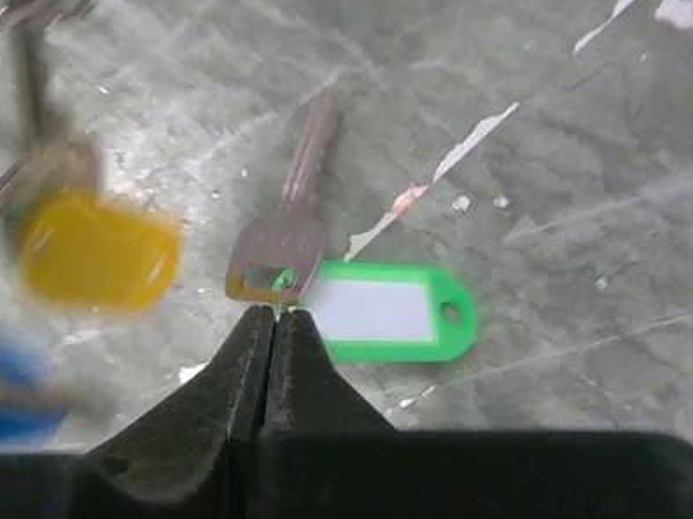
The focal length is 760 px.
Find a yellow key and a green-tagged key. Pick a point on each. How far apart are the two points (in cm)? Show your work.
Yellow key: at (97, 245), depth ~ 19.3 cm
Green-tagged key: at (391, 310), depth ~ 17.7 cm
Gap across the image ~ 7.4 cm
Depth gap = 19.3 - 17.7 = 1.6 cm
Total distance = sqrt(gap across the image**2 + depth gap**2) = sqrt(7.4**2 + 1.6**2) = 7.6 cm
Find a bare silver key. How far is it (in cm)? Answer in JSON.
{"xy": [282, 240], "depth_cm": 18.0}
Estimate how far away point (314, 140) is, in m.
0.18
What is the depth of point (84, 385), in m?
0.20
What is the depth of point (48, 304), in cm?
20.1
